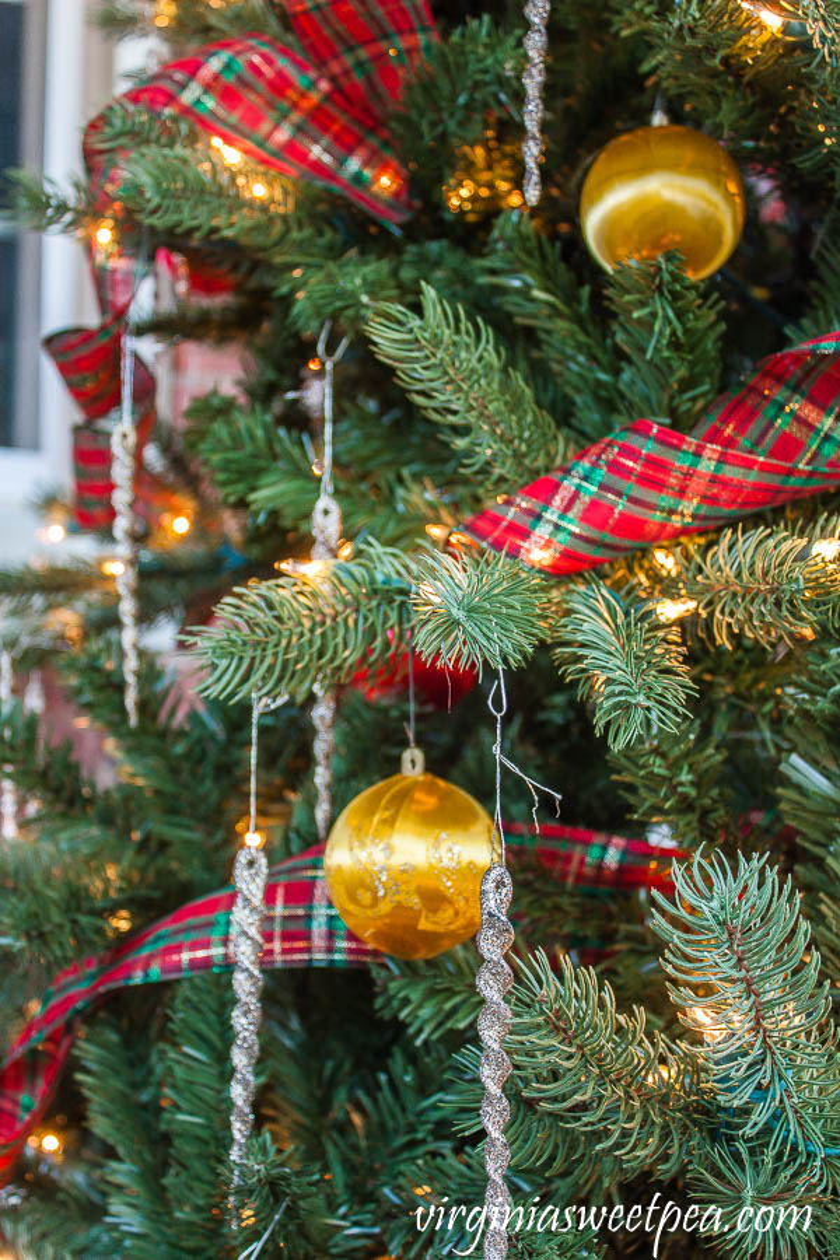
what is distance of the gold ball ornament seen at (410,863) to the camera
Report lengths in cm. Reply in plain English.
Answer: The gold ball ornament seen at (410,863) lies at roughly 47.4 cm from the camera.
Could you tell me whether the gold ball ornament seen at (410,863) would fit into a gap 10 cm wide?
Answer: yes
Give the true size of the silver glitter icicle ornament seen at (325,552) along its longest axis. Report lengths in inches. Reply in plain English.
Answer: The length of the silver glitter icicle ornament seen at (325,552) is about 7.7 in.
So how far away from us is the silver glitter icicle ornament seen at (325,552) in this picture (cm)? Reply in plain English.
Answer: The range from the camera to the silver glitter icicle ornament seen at (325,552) is 53.5 cm.
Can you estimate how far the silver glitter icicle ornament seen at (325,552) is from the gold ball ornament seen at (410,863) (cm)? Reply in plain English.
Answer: The gold ball ornament seen at (410,863) and the silver glitter icicle ornament seen at (325,552) sit about 12.6 cm from each other.
